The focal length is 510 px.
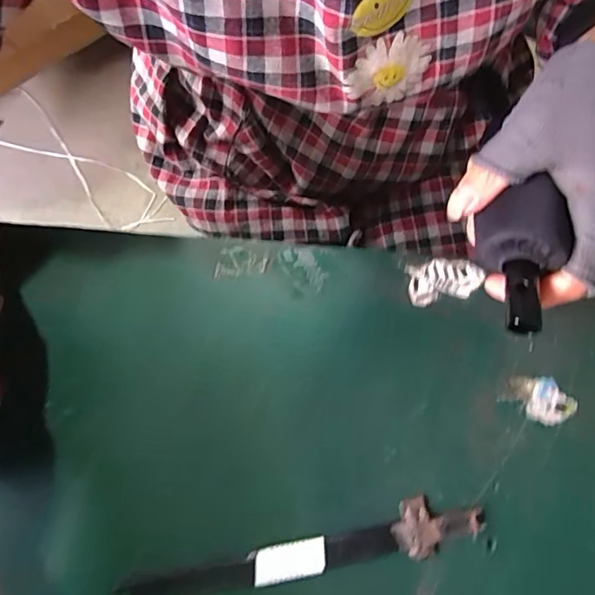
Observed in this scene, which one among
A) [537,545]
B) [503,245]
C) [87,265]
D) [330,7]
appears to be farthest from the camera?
[87,265]

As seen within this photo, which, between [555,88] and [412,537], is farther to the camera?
[412,537]

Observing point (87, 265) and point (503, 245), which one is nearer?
point (503, 245)

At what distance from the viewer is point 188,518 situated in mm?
281

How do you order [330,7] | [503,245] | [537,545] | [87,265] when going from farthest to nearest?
[87,265] → [537,545] → [503,245] → [330,7]

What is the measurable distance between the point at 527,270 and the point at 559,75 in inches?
3.83

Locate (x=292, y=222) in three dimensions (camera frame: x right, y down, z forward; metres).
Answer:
(-0.003, -0.066, 0.422)

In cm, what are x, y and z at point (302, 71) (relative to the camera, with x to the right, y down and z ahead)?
(0.3, -11.9, 24.8)

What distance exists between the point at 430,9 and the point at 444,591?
0.282 m

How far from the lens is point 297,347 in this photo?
0.942 feet

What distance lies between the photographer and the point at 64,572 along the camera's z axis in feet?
0.933

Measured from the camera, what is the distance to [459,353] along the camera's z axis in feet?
0.905

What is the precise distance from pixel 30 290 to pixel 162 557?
0.156 m

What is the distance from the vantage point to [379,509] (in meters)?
0.273

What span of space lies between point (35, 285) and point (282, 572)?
198mm

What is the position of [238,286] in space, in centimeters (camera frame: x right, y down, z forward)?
(-3.2, -0.9, 29.4)

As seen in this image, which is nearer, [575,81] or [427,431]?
[575,81]

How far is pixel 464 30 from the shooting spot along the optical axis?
23.6 centimetres

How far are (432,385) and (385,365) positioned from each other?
2.6 cm

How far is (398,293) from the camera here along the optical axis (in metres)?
0.284

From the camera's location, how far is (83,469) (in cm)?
28.9

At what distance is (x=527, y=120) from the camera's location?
22.4cm

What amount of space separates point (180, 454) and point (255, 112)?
0.765 ft
